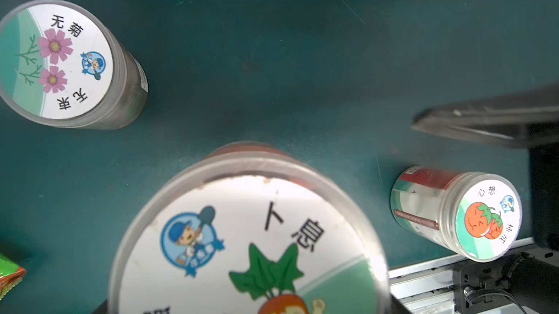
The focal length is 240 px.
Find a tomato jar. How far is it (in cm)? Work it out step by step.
Location: (461, 209)
Opposite edges: (440, 244), (472, 171)
Size in the image = sqrt((472 - 440)^2 + (244 - 171)^2) = 80 px
Real size: about 7.7 cm
Depth = focal length * real size / size in the image = 240 * 7.7 / 80 = 23.1 cm
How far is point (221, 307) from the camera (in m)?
0.062
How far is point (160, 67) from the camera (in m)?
0.263
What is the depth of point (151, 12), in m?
0.259
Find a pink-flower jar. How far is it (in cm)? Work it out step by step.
Location: (66, 76)
Opposite edges: (22, 115), (108, 29)
Size in the image = sqrt((108 - 22)^2 + (115 - 29)^2) = 122 px
Real size: about 8.2 cm
Depth = focal length * real size / size in the image = 240 * 8.2 / 122 = 16.1 cm
